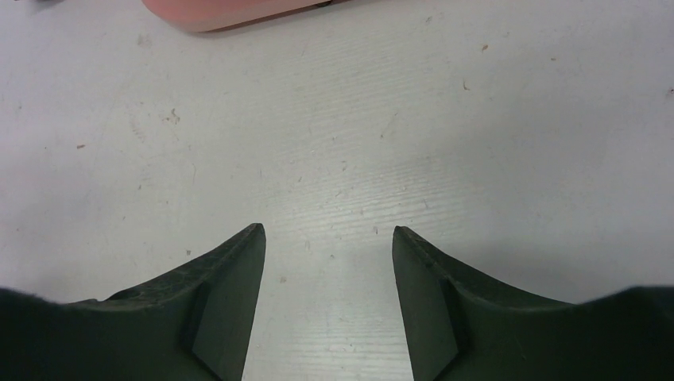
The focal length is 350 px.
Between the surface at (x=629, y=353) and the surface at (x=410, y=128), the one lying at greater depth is the surface at (x=410, y=128).
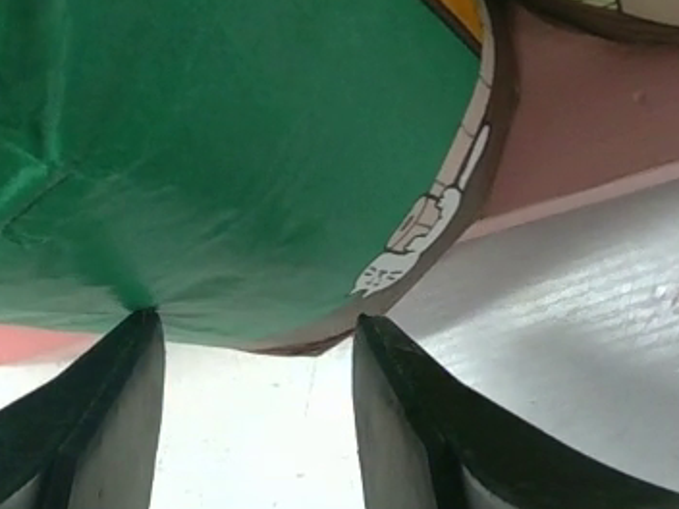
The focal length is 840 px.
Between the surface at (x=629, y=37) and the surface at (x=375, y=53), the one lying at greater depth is the surface at (x=629, y=37).
